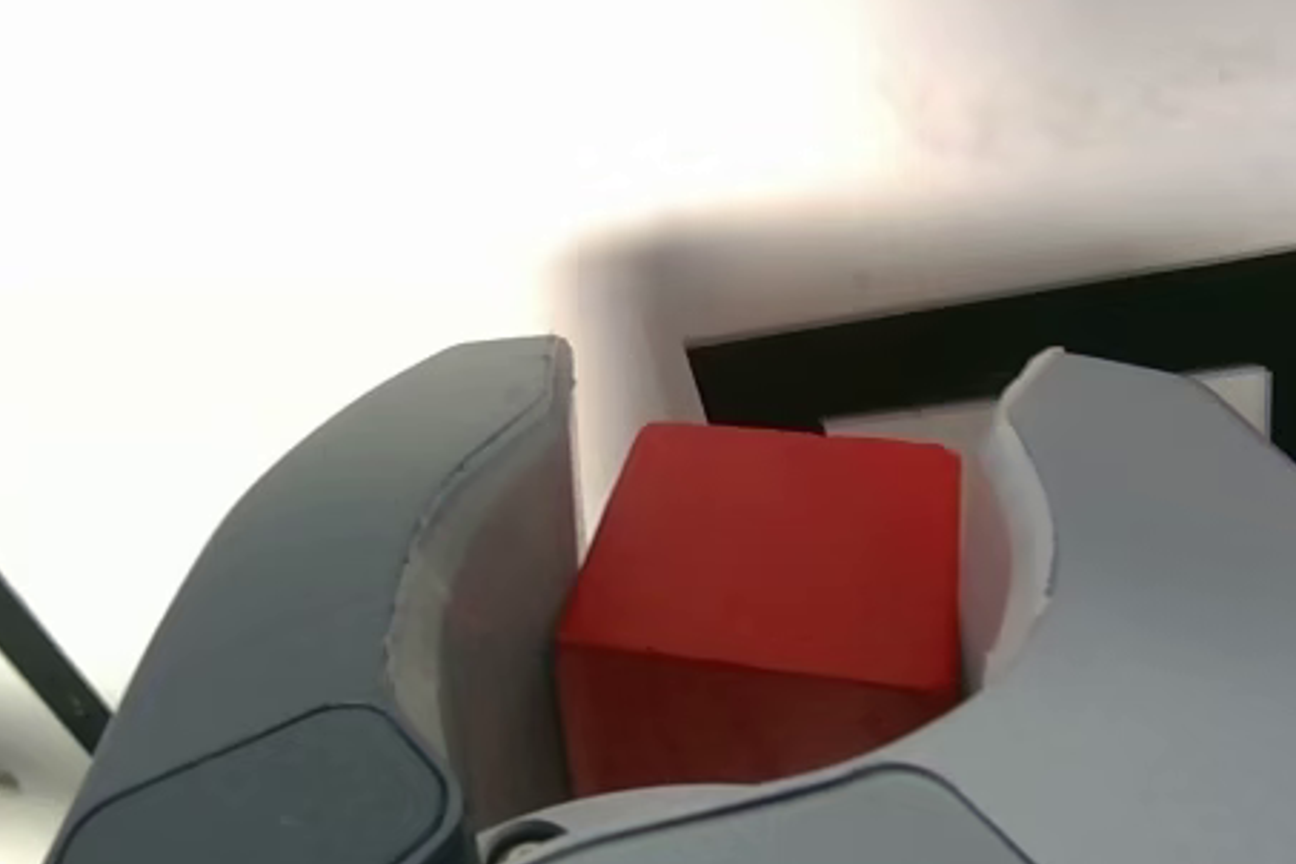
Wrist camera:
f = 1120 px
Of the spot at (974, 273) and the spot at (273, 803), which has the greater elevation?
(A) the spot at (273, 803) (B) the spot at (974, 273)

A

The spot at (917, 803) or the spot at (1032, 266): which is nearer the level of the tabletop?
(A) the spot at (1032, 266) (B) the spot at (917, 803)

A

